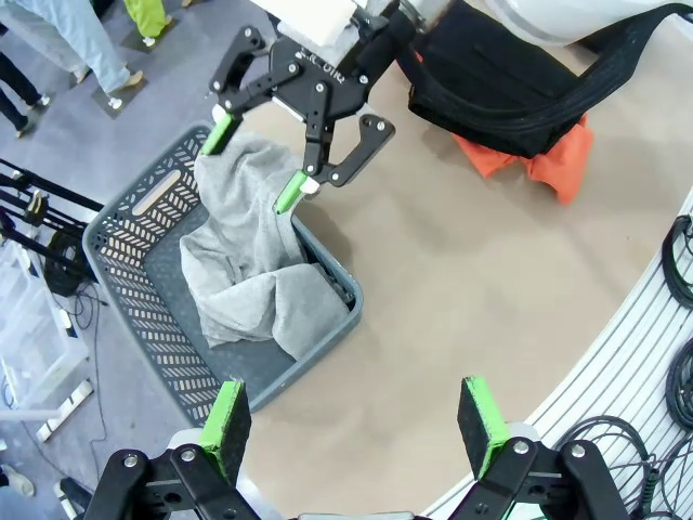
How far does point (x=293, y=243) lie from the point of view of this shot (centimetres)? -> 41.5 cm
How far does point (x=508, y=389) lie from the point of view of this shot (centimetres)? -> 43.2 cm
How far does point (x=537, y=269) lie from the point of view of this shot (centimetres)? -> 46.2 cm
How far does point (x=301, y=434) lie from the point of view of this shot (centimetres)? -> 45.2 cm
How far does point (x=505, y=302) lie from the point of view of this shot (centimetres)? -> 45.8 cm
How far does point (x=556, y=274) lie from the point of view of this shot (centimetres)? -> 45.6 cm
